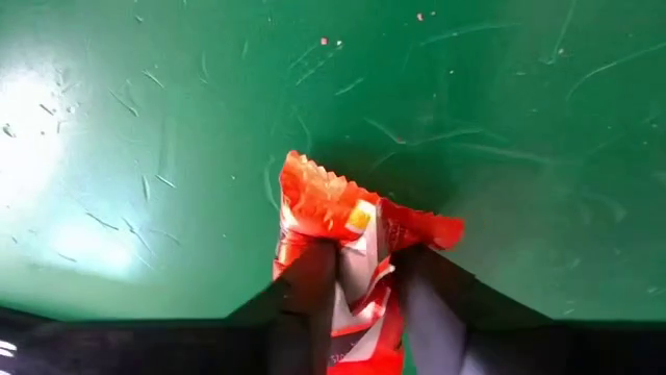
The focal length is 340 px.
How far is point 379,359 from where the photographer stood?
0.327 ft

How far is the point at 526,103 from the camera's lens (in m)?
0.07

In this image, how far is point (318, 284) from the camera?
0.07 metres

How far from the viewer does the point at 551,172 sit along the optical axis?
0.270 ft

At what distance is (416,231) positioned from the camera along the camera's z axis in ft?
0.29

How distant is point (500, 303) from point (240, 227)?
82 mm

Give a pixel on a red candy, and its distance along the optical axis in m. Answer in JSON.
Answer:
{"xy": [349, 234], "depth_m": 0.089}

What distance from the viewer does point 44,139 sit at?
105mm

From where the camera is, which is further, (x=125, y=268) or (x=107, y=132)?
(x=125, y=268)

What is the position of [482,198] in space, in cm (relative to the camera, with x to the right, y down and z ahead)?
(4.0, 0.2, 9.1)

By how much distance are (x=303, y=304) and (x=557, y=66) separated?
2.71 inches

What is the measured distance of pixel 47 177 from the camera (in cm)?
11.6

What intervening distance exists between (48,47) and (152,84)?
2.8 centimetres

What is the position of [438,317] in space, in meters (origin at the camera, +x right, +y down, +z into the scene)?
(0.022, 0.027, 0.071)

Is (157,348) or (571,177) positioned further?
(571,177)

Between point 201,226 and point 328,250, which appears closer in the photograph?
point 328,250

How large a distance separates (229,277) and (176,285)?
31 millimetres

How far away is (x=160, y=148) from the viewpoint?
0.10m
